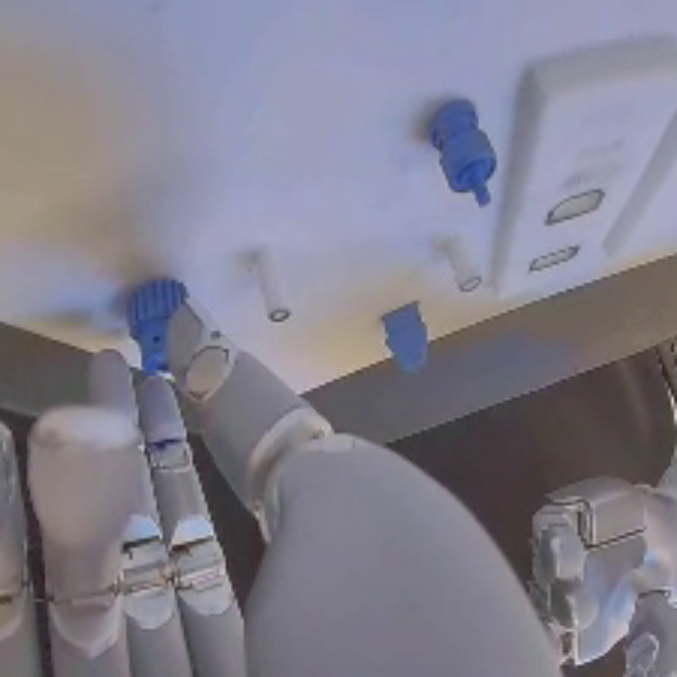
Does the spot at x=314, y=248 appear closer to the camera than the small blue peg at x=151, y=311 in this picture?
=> no
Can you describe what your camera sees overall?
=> A grey robotic hand is reaching up to a blue ridged part on a pale panel. Other blue parts, two thin white pegs and a raised white plate with cut-outs are also on or near the panel. Part of another mechanical hand or device shows at the lower right, against a dark background.
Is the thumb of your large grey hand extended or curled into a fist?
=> The thumb is extended, with its tip reaching towards the pale panel.
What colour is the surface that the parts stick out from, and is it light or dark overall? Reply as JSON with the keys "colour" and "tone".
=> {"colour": "white with a bluish tint", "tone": "light"}
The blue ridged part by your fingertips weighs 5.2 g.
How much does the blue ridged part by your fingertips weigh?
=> 5.2 g
